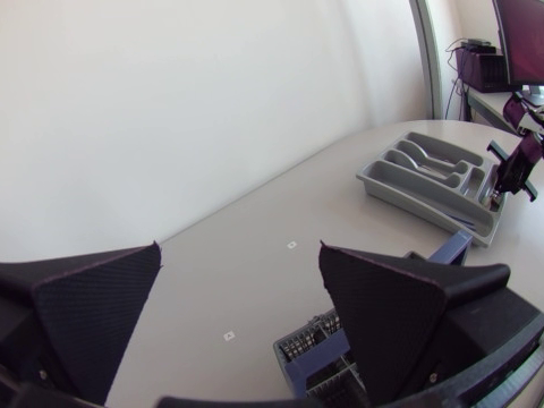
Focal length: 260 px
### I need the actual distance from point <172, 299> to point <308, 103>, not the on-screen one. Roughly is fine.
It comes to 68 cm.

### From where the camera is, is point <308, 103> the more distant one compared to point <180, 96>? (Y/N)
Y

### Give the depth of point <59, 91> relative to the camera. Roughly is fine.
Point <59, 91> sits about 40 cm away.

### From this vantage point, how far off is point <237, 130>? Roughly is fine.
Its depth is about 68 cm.

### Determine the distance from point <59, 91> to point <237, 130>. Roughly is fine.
It comes to 49 cm.

